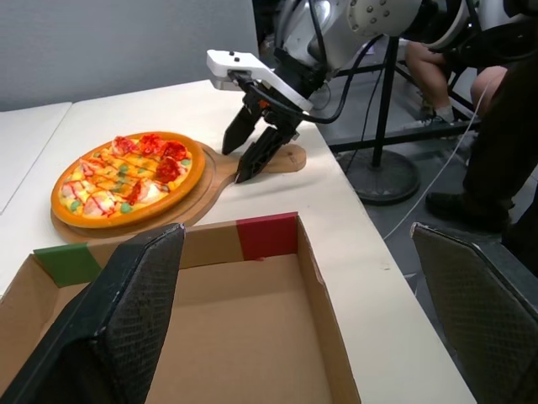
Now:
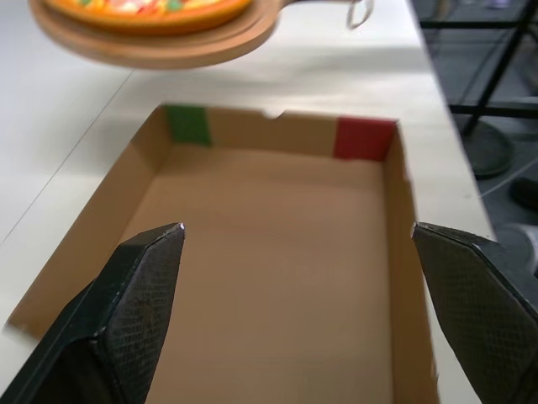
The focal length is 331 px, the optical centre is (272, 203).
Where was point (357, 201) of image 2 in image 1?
[279, 308]
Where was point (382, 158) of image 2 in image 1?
[295, 250]
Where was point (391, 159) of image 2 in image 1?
[302, 253]
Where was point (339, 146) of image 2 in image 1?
[246, 249]
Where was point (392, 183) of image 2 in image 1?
[309, 281]
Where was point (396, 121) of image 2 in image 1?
[296, 213]
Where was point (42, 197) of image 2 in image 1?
out of view
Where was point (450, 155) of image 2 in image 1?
[359, 225]
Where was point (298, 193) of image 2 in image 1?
[214, 316]
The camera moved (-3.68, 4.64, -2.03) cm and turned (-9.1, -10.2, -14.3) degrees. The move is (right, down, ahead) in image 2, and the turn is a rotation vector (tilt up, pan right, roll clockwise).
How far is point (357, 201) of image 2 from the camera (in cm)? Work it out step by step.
Match in image 1: (279, 308)
Lens distortion: small
With the camera's turn undone = (279, 308) rotated by (9.1, 10.2, 14.3) degrees = (318, 260)
Parallax in y = 260 - 201 = 59 px
Pixels from centre = 260 - 203 = 57 px
Depth = (focal length * move down - pixels from centre * move ahead) / parallax = (331 * 4.64 - 57 * (-2.03)) / 59 = (1535.84 - (-115.71)) / 59 = 1651.55 / 59 = 28.0 cm
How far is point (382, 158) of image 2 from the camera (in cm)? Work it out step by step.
Match in image 1: (295, 250)
Lens distortion: small
With the camera's turn undone = (295, 250) rotated by (9.1, 10.2, 14.3) degrees = (348, 210)
Parallax in y = 210 - 158 = 52 px
Pixels from centre = 210 - 203 = 7 px
Depth = (focal length * move down - pixels from centre * move ahead) / parallax = (331 * 4.64 - 7 * (-2.03)) / 52 = (1535.84 - (-14.21)) / 52 = 1550.05 / 52 = 29.8 cm
